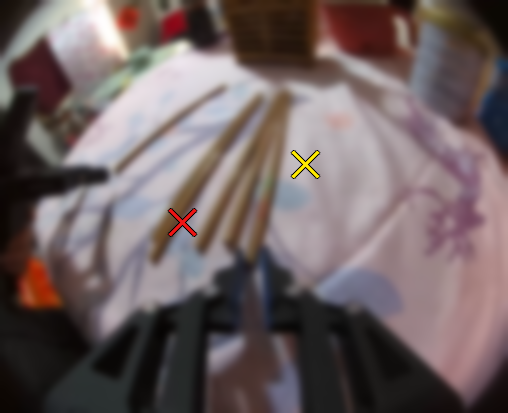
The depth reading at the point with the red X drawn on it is 5.8 in.
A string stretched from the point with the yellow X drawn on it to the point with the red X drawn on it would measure 4.5 in.
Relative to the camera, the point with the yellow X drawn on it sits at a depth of 6.3 in.
